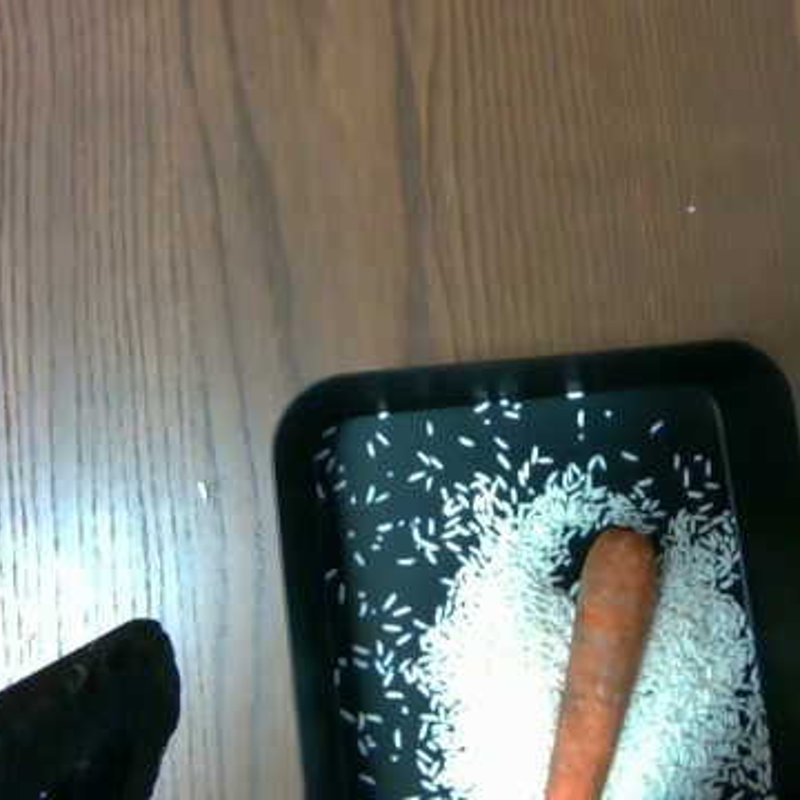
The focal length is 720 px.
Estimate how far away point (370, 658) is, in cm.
26.7
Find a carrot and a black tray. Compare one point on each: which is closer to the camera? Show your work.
Carrot: at (621, 565), depth ≈ 26.4 cm
Black tray: at (718, 376), depth ≈ 29.3 cm
Compare the depths: 26.4 < 29.3
Closer: carrot
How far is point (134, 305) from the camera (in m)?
0.27
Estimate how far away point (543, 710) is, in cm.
27.5
